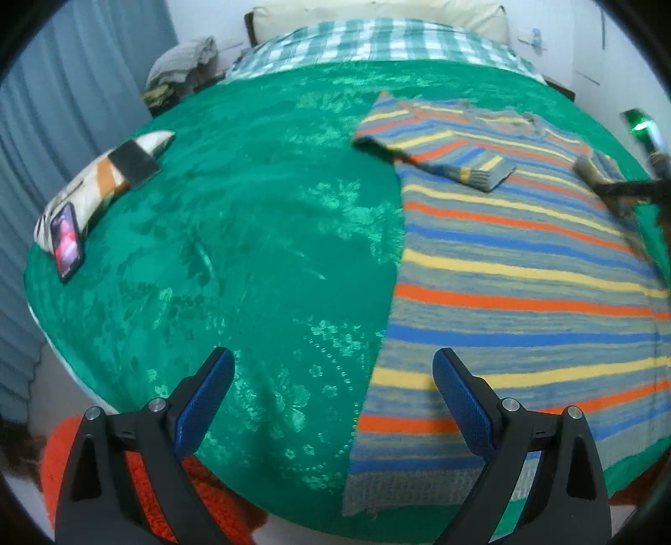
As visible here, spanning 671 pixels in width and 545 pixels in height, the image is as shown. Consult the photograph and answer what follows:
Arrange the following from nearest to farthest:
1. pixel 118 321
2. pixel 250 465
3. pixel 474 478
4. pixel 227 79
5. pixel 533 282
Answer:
pixel 474 478
pixel 250 465
pixel 533 282
pixel 118 321
pixel 227 79

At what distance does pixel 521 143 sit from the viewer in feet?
0.800

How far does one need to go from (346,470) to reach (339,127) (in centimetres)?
36.2

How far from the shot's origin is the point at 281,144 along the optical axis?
0.301m

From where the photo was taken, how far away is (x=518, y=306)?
0.138 metres

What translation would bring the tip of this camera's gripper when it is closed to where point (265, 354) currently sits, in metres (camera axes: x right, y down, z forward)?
(-0.040, 0.012, 0.021)

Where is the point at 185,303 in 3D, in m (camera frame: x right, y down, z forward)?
(-0.116, 0.019, 0.183)

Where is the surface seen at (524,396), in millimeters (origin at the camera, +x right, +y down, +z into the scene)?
(111, 68, 107)

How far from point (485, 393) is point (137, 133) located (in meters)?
1.192

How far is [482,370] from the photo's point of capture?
0.402ft

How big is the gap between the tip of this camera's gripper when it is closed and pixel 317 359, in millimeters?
20

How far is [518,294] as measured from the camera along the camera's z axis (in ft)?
0.469

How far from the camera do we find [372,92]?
0.382m

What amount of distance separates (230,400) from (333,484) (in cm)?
7.9

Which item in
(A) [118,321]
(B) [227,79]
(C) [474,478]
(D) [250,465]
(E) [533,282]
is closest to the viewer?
(C) [474,478]

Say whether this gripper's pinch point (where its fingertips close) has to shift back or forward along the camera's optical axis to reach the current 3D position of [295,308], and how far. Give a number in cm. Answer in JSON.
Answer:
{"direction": "forward", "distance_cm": 3.5}

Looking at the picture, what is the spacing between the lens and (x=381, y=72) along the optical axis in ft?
1.694

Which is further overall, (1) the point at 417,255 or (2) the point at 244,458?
(1) the point at 417,255

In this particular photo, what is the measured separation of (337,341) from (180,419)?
0.331 feet

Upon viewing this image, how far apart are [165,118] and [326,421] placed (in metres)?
1.087

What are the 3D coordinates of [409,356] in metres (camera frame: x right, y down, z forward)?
(0.044, 0.043, 0.136)

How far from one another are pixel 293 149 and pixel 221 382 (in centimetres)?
27.6

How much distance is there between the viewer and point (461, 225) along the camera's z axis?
0.597 ft

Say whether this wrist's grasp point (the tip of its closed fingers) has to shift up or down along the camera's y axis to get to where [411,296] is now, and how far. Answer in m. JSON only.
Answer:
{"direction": "up", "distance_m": 0.024}

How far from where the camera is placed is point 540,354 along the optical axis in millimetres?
117

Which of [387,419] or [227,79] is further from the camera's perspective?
[227,79]

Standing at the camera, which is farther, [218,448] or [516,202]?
[516,202]
